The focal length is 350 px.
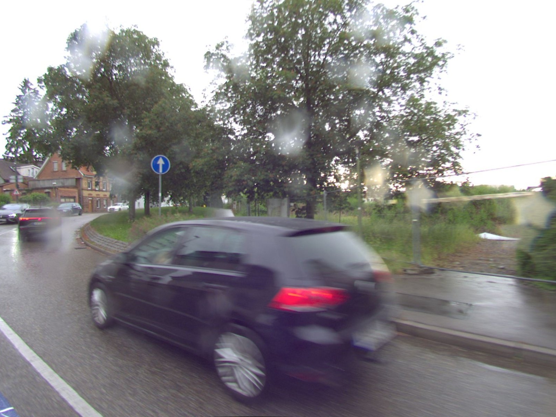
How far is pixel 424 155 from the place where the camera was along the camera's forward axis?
473 inches

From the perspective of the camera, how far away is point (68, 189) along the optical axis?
4807 cm

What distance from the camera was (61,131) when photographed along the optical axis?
58.1 feet

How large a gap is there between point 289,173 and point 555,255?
922 cm

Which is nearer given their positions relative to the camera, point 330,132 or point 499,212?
point 330,132

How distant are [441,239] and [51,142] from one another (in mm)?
23006

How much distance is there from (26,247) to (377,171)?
46.8 ft

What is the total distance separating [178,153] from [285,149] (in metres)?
6.98

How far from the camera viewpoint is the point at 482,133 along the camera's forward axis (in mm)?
15512

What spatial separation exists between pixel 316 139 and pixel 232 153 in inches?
152

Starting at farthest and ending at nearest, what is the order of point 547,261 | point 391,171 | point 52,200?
point 52,200, point 391,171, point 547,261

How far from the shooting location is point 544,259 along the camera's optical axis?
628 centimetres

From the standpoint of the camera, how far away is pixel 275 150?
13429 mm

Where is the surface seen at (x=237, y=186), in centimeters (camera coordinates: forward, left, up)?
(1395, 165, 86)

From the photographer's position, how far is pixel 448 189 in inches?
592

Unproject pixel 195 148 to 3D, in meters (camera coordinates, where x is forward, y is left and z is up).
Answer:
(19.48, 4.72, 3.31)

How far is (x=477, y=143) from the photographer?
51.6 feet

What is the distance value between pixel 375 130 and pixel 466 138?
13.4 feet

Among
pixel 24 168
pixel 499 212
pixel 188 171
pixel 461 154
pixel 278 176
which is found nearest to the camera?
pixel 278 176

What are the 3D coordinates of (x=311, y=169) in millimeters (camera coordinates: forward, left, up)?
(14569, -1355, 1592)

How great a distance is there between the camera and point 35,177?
51.9 metres

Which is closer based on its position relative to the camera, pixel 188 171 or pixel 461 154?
pixel 461 154
